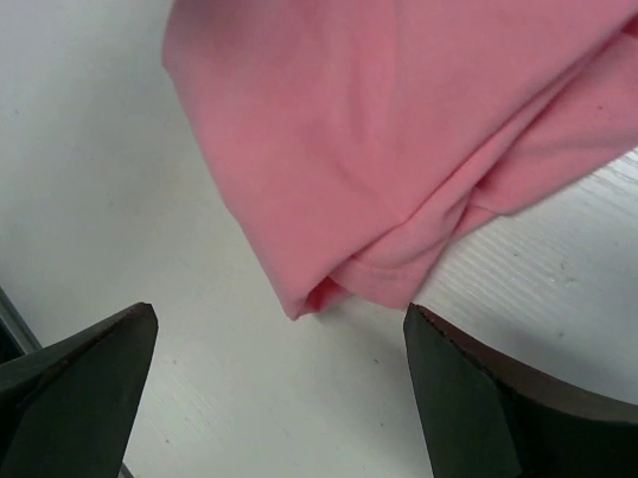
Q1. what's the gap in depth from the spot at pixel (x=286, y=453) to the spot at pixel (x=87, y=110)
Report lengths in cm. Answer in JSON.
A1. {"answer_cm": 11.0}

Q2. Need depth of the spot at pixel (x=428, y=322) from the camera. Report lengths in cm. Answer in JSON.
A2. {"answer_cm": 12.6}

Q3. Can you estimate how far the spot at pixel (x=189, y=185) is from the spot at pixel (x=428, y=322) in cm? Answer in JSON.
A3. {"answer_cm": 24.1}

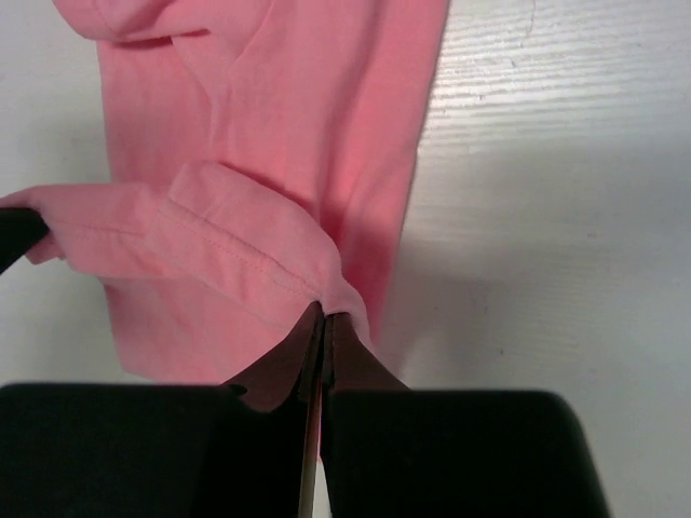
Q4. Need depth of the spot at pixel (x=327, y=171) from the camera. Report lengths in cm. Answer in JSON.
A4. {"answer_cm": 20.3}

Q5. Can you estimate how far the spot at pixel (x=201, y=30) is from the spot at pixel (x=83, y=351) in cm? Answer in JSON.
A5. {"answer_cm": 25.1}

